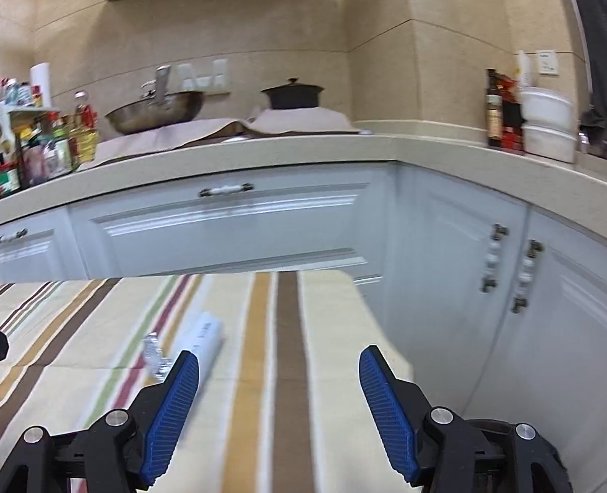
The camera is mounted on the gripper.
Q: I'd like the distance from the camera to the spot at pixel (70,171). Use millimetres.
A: ~735 millimetres
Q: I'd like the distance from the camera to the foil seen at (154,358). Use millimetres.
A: ~244 millimetres
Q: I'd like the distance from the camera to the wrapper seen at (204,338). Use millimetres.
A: ~251 millimetres
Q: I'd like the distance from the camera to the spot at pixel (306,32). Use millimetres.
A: ~1046 millimetres
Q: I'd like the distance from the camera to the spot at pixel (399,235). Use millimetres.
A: ~780 millimetres
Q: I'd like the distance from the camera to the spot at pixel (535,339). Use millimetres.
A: ~362 millimetres
